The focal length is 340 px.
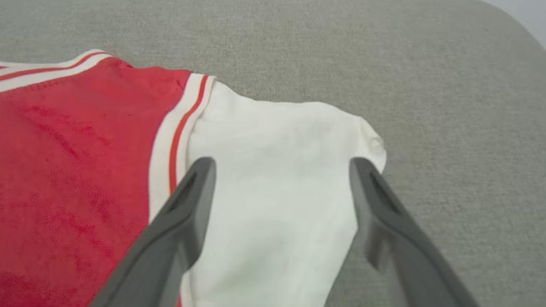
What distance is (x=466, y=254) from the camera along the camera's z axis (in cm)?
17.1

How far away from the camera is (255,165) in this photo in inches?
7.26

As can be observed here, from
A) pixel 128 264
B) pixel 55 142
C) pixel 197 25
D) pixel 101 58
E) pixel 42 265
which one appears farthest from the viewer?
pixel 197 25

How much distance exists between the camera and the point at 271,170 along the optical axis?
7.22 inches

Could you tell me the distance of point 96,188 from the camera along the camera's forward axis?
0.565 ft

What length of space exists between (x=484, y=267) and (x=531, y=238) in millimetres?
38

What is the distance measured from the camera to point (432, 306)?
6.2 cm

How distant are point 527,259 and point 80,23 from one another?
355mm

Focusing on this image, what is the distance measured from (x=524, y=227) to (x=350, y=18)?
0.712 ft

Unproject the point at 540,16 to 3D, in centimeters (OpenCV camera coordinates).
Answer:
(46.5, -23.9, 55.7)

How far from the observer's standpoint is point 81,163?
18.0 centimetres

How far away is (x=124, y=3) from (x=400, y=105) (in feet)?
0.85

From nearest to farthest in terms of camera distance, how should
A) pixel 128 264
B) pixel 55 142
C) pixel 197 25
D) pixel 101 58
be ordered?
pixel 128 264 < pixel 55 142 < pixel 101 58 < pixel 197 25

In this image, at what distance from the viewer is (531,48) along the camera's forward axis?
30.9 centimetres

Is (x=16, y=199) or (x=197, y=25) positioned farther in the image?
(x=197, y=25)

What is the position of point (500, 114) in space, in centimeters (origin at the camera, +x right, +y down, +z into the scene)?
(16.4, -2.9, 23.7)

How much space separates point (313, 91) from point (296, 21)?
95 mm

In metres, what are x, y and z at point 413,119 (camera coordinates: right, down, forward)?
(0.095, -0.024, 0.226)

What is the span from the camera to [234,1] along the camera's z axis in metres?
0.32

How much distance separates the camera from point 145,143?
18.7 cm

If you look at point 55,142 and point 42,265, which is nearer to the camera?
point 42,265

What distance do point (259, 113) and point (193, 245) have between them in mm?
133

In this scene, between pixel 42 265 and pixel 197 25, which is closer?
pixel 42 265
